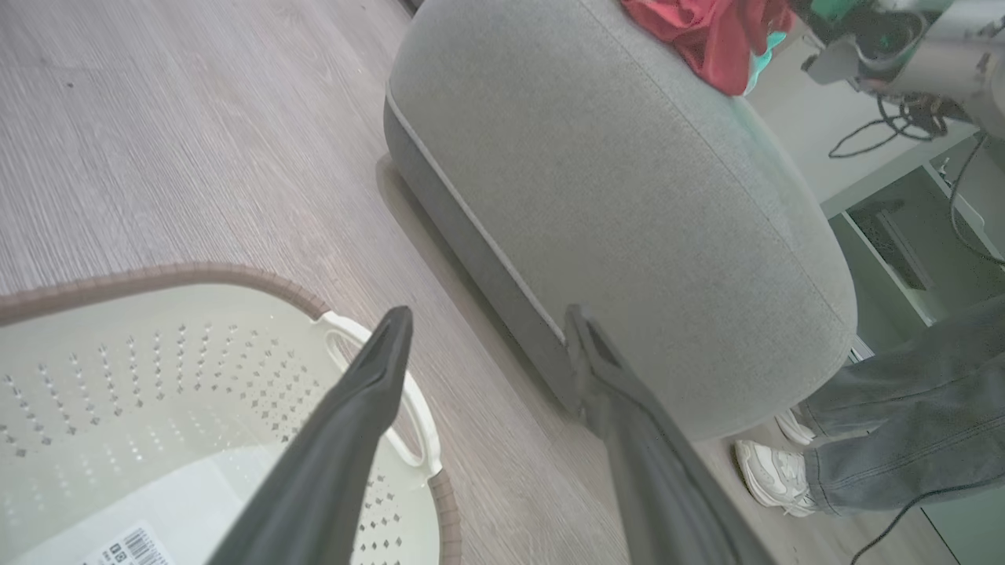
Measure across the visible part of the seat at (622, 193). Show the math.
True size ≈ 35.1 cm
Opposite edges: (483, 293), (748, 104)
Size in pixels = √((748 - 483)² + (293 - 104)²) = 325 px
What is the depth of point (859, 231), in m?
1.358
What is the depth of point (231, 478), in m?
0.274
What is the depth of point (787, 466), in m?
0.734
